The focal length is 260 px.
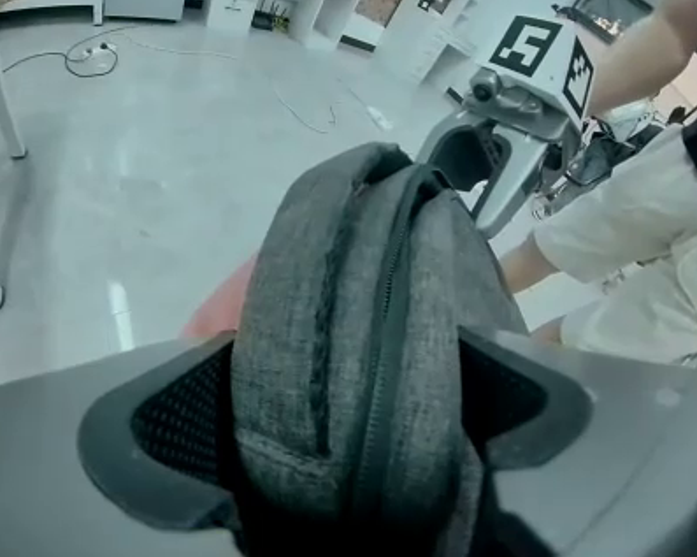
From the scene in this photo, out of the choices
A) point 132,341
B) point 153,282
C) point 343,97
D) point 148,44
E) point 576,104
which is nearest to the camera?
point 576,104

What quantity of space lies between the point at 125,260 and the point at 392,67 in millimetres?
3076

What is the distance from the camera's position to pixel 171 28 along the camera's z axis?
3.271 ft

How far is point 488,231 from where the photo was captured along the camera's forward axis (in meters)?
0.184

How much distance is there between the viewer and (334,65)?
168.6cm

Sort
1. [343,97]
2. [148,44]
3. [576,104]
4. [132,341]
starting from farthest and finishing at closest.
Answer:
1. [343,97]
2. [148,44]
3. [132,341]
4. [576,104]

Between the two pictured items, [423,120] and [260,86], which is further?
[423,120]

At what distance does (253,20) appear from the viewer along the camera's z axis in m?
1.444

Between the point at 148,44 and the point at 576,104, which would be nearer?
the point at 576,104

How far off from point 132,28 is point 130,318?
1.759m

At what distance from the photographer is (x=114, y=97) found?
690 mm

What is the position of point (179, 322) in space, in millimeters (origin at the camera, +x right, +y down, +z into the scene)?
(-414, 127, 610)

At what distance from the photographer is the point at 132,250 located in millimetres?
600

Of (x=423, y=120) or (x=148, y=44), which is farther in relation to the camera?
(x=423, y=120)

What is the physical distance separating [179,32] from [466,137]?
2.001 meters

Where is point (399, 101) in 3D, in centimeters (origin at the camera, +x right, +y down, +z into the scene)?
(44.9, -148.3, 187.5)

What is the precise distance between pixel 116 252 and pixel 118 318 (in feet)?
0.599

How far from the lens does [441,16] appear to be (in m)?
2.044

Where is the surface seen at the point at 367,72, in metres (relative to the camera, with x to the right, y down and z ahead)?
(0.188, -1.865, 1.933)

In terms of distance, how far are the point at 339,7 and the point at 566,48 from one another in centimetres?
258.0

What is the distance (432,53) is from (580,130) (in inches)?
122.23

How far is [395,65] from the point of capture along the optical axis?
225.4cm

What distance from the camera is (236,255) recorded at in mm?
739
